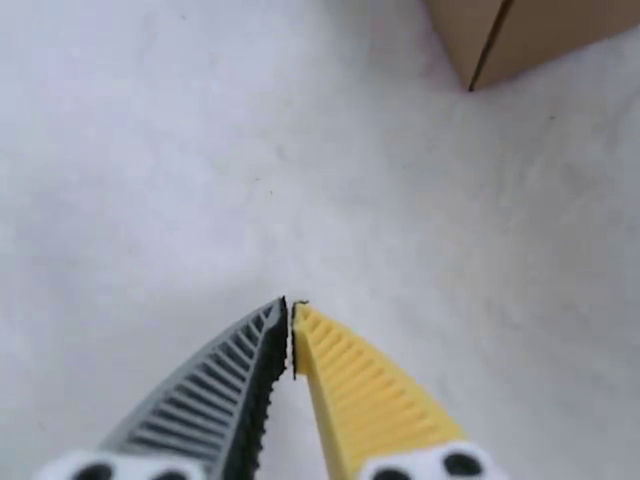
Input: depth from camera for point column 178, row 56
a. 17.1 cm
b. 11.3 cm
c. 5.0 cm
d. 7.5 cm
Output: a
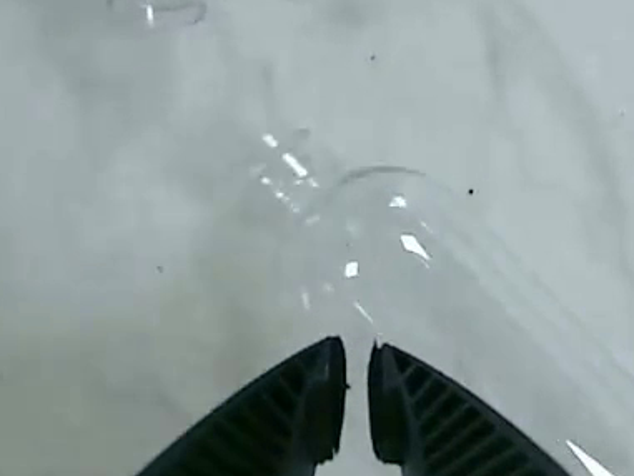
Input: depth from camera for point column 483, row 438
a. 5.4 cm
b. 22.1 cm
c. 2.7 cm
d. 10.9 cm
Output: d
